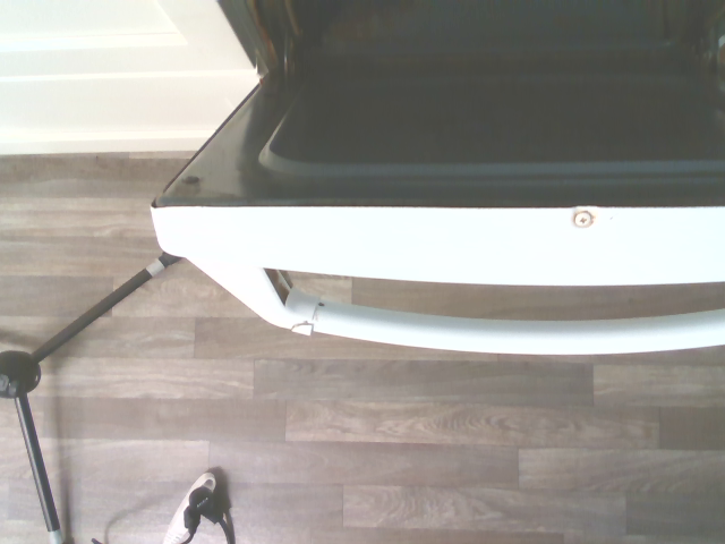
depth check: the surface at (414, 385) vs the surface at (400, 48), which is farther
The surface at (414, 385)

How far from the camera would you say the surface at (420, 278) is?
40.4cm

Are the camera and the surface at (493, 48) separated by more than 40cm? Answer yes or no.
Yes

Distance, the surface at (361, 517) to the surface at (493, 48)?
73.6cm

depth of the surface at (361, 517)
109.3cm

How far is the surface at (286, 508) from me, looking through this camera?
109.7cm

